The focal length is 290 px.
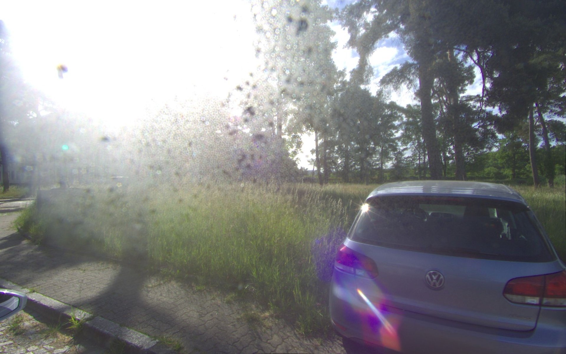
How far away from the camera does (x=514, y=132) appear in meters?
6.77

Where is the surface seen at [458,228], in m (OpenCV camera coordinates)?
(2.38, 0.60, 3.92)

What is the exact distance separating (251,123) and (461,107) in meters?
13.2

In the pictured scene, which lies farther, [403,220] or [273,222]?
[273,222]

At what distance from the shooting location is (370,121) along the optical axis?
49003mm

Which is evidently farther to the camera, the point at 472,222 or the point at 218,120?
the point at 218,120

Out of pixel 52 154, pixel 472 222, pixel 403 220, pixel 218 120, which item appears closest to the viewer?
pixel 472 222

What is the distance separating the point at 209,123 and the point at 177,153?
8.13m

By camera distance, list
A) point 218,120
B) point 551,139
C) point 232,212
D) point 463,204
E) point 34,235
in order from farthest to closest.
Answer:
point 551,139
point 218,120
point 34,235
point 232,212
point 463,204

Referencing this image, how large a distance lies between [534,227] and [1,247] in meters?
9.17

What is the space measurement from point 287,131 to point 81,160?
51597 millimetres

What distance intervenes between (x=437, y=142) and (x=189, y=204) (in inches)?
388

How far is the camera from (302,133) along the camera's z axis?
20.1 metres

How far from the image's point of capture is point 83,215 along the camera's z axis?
7759 millimetres

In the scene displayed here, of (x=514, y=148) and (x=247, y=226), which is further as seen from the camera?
(x=514, y=148)

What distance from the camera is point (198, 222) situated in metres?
5.14

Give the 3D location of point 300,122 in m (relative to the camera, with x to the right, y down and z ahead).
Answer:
(1.20, -3.97, 19.95)

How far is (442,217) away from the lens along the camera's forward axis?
2072 millimetres

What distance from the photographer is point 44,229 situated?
22.4ft

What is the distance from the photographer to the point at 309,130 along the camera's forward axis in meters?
20.1

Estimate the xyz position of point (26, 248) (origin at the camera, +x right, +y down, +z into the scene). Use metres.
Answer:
(-5.59, 1.38, 6.29)

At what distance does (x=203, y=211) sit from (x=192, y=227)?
51 centimetres

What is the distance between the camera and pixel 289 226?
467 centimetres
